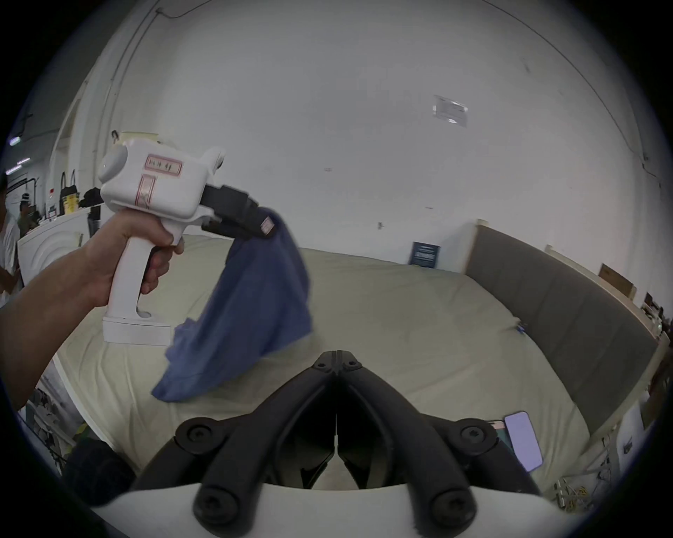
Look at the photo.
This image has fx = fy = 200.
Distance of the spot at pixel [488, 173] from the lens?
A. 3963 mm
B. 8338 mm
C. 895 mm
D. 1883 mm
C
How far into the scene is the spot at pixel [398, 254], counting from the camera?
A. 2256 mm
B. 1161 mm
B
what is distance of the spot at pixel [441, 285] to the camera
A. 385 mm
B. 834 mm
B
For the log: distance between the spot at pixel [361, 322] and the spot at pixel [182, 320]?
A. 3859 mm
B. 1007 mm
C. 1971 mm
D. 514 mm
D
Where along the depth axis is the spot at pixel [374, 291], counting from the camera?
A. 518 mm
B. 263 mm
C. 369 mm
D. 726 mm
D
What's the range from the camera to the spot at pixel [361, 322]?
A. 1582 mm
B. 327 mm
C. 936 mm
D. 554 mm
D
